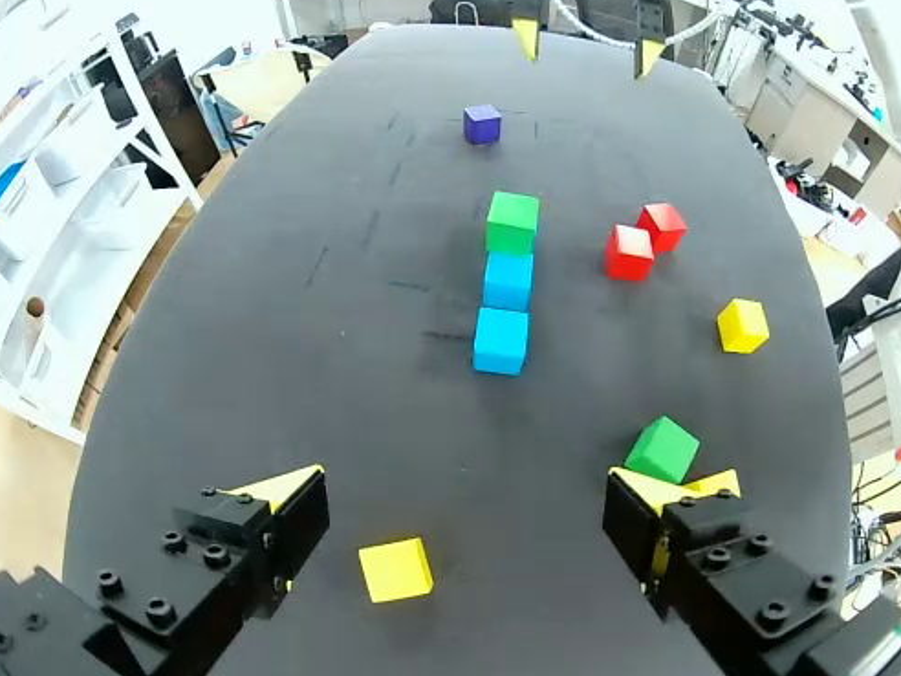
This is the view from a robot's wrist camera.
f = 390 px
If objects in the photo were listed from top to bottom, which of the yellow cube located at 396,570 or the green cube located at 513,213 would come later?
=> The yellow cube.
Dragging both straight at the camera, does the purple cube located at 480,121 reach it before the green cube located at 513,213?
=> No.
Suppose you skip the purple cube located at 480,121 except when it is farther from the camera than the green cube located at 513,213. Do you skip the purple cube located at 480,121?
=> No.
